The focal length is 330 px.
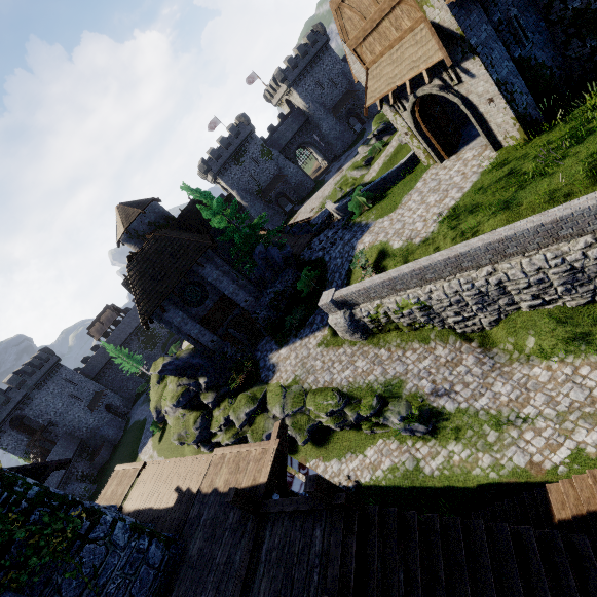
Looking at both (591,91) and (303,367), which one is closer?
(591,91)

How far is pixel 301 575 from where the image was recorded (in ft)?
22.8

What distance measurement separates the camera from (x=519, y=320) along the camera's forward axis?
41.5 feet

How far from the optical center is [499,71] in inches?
474

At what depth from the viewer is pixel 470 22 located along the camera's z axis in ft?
37.0

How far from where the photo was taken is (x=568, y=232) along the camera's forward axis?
1025cm

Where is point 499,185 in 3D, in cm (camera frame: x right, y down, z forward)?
(775, -437, 1292)

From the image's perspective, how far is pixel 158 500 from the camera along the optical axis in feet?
45.9

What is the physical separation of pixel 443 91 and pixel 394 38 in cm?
296

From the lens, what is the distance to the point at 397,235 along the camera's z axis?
16464 millimetres

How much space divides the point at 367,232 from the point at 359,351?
686cm

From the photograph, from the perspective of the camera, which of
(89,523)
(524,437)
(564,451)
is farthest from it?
(524,437)

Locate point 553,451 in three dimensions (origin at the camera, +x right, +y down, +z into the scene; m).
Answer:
(7.70, 4.63, 10.25)

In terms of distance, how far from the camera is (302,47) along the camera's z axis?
54.1m

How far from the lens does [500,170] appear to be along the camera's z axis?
13423 mm

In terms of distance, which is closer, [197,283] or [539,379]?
[539,379]

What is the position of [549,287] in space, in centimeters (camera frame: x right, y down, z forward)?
(844, -39, 1137)

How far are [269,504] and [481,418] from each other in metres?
8.28

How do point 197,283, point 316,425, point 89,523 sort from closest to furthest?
point 89,523 < point 316,425 < point 197,283

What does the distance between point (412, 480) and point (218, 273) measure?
1641cm

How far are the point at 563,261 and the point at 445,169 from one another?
8435 millimetres

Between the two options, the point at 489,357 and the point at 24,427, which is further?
the point at 24,427

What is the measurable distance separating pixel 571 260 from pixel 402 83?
963cm
